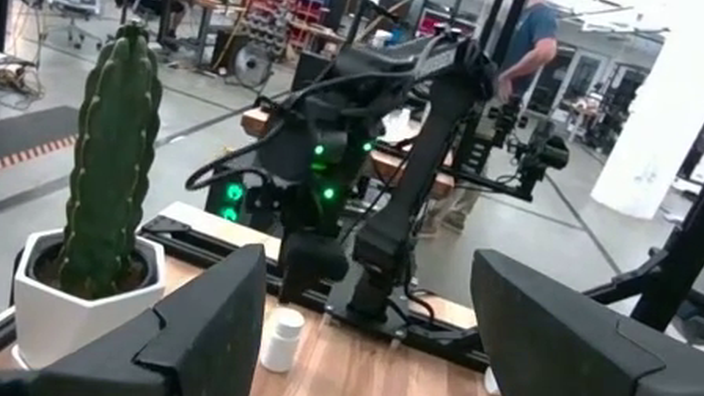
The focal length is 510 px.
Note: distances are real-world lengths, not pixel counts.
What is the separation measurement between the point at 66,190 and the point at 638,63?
5.269 metres

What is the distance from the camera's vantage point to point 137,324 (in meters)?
0.069

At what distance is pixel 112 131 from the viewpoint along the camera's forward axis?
1.467 feet

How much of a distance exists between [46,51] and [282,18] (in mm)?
2424

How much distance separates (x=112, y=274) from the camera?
0.479m

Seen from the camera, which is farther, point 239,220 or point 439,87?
point 239,220

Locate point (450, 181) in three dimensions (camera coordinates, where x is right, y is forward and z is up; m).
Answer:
(0.337, 1.775, 0.058)

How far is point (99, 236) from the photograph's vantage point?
466 mm

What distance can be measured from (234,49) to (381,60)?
5238 mm

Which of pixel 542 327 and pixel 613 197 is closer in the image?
pixel 542 327

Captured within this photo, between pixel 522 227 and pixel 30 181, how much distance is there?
344.6 cm

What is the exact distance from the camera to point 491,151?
1970mm

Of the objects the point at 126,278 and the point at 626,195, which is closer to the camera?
the point at 126,278

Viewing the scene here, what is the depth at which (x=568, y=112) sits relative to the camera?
18.190ft

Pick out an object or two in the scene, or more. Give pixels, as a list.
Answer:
- person (539, 16)

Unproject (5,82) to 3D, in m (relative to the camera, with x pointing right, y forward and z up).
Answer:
(-2.656, 3.734, 0.884)

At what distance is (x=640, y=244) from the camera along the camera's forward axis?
4.489 meters

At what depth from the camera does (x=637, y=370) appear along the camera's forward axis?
63 mm
